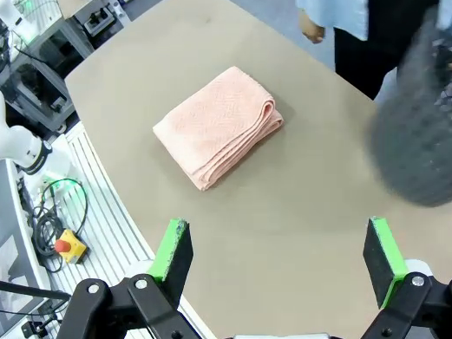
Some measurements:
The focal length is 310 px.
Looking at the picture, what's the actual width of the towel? 24.7 centimetres
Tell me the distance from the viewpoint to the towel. 67.2 centimetres
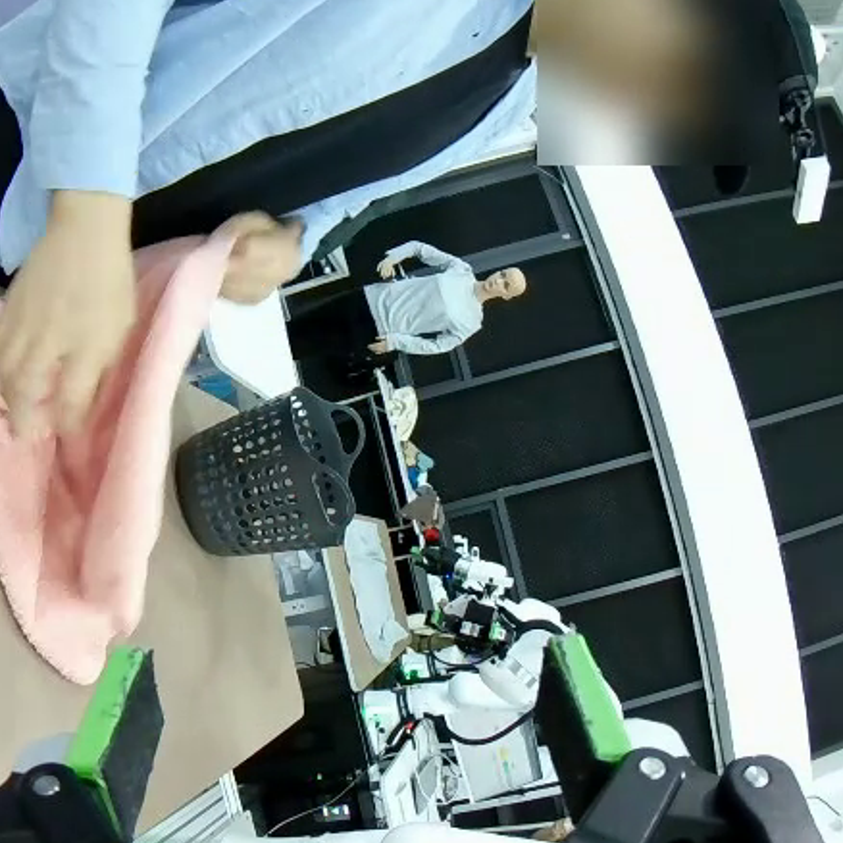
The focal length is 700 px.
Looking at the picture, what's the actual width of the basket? 20.9 centimetres
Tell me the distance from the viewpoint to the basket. 92.7 centimetres
